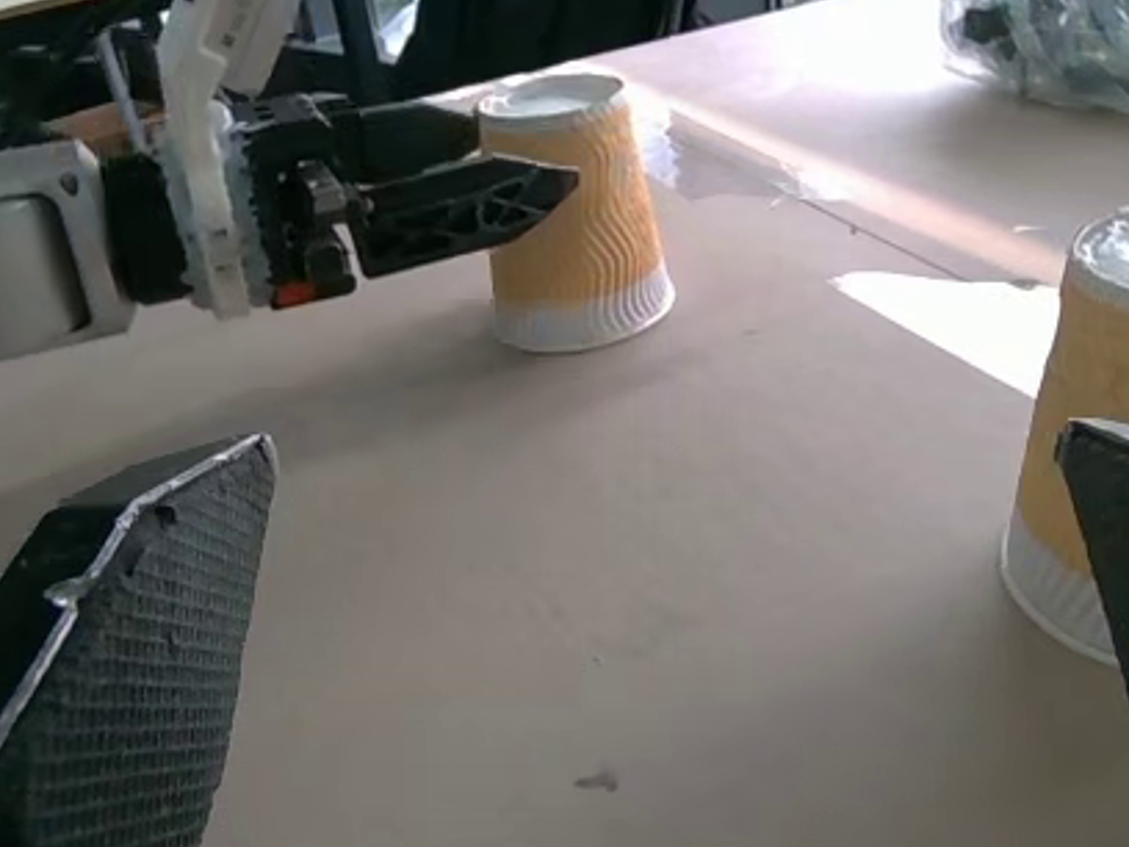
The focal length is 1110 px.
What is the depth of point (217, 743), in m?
0.09
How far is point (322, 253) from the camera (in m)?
0.33
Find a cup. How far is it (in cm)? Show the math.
Location: (585, 280)
Edges: (564, 77), (588, 347)
Span in pixels = √((588 - 564)² + (347 - 77)²) = 271 px
Real span ≈ 9.5 cm
Distance from the camera = focal length × real span / span in pixels = 1110 × 9.5 / 271 = 38.9 cm
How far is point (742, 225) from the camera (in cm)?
46.9
